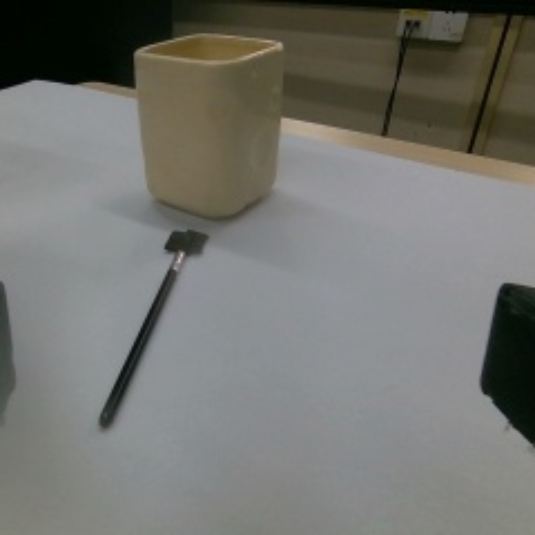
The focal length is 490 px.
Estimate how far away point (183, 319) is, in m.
0.265
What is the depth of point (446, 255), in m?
0.308
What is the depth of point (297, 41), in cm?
150.6
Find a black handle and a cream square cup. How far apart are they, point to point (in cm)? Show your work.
Black handle: at (110, 411), depth ≈ 21.1 cm
Cream square cup: at (208, 74), depth ≈ 28.8 cm
Difference in the image plane ≈ 18.3 cm
Depth difference = 28.8 - 21.1 = 7.7 cm
Distance = sqrt(difference in the image plane^2 + depth difference^2) = sqrt(18.3^2 + 7.7^2) = 19.9 cm
